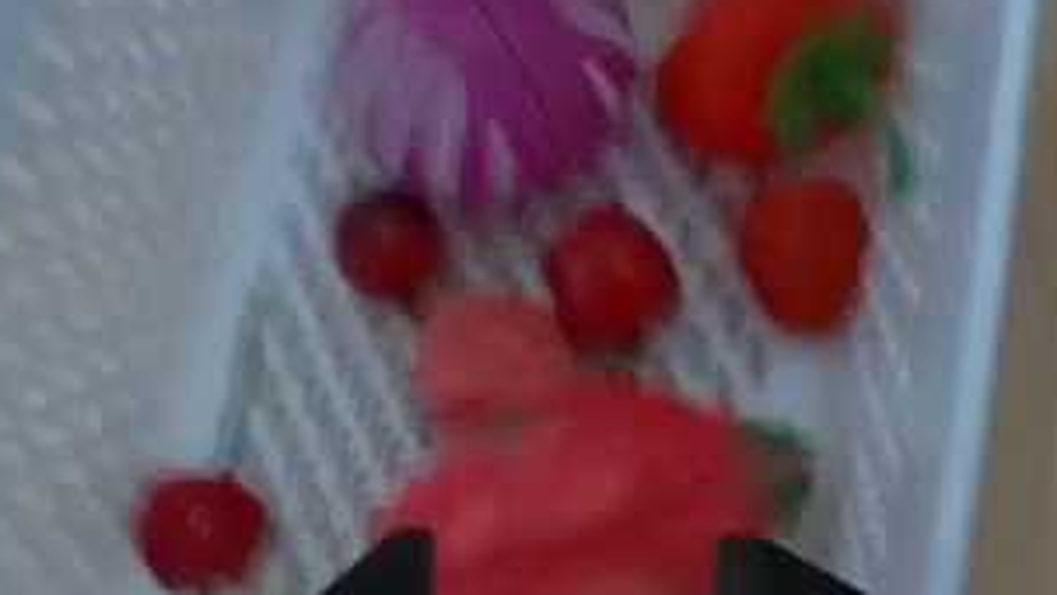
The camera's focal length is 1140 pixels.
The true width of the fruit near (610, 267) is 0.9 in.
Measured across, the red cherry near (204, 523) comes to 1.0 in.
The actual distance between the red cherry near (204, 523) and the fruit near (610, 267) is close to 3.5 in.
